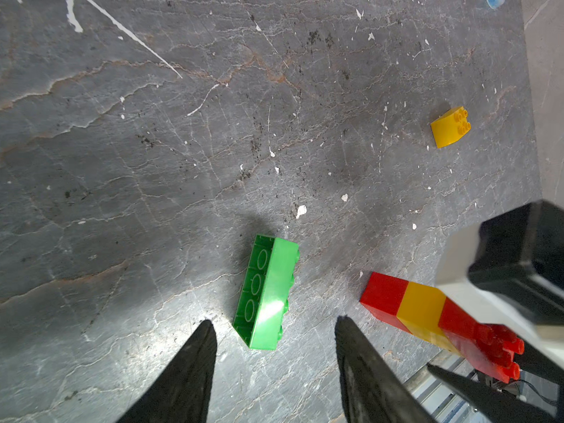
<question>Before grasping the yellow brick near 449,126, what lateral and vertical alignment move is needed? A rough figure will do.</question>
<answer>Pointing the fingers straight at the yellow brick near 449,126 calls for a shift of 21cm right and 3cm up.</answer>
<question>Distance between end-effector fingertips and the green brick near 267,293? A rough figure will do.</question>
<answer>The gap between the jaw tips and the green brick near 267,293 is about 5cm.</answer>
